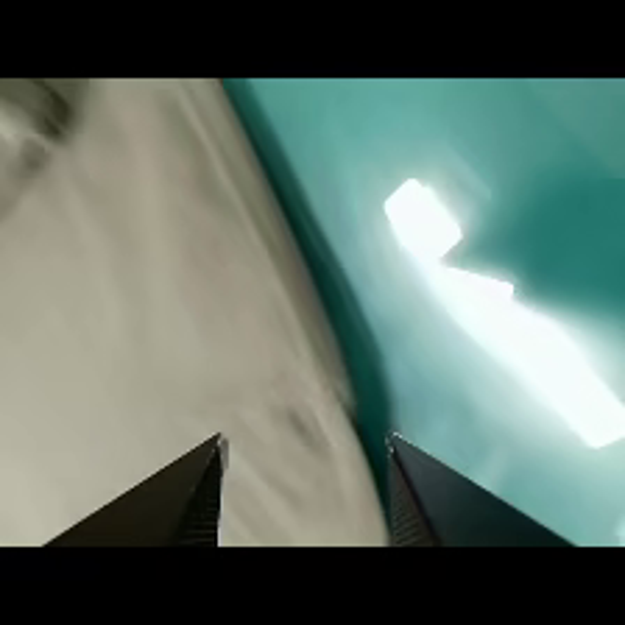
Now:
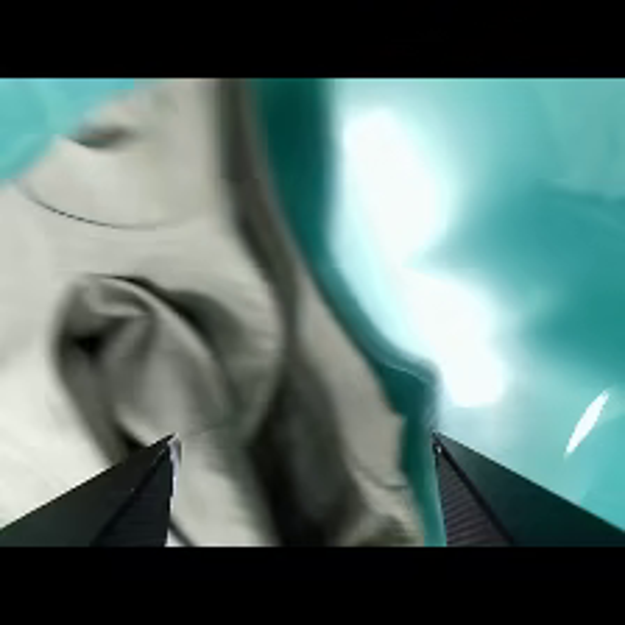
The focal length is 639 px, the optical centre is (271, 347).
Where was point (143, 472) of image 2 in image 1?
on the gripper
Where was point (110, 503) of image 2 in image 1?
on the gripper
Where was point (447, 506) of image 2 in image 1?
on the gripper
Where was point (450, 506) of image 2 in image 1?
on the gripper
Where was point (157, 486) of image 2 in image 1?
on the gripper
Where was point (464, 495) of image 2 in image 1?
on the gripper
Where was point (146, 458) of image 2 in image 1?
on the gripper
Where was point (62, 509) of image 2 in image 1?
on the gripper
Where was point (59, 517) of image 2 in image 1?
on the gripper
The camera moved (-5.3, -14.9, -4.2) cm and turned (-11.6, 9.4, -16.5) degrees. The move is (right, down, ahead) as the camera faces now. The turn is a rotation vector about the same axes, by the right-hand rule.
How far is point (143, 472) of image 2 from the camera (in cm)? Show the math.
In image 1: it moves with the camera, so can't triangulate
Depth: about 16.7 cm
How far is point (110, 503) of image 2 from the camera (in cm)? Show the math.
In image 1: it moves with the camera, so can't triangulate
Depth: about 14.8 cm
